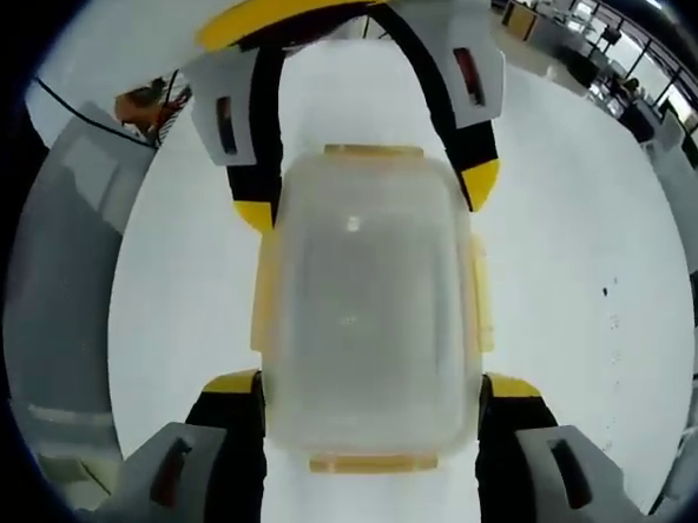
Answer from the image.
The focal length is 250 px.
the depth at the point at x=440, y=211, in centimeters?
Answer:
~17.3 cm
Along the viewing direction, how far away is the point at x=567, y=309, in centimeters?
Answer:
~17.1 cm
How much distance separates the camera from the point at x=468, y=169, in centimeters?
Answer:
~9.9 cm
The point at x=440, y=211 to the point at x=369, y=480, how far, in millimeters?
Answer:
~217 mm
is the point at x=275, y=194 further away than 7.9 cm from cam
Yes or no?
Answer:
Yes
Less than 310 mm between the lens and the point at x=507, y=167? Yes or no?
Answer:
Yes
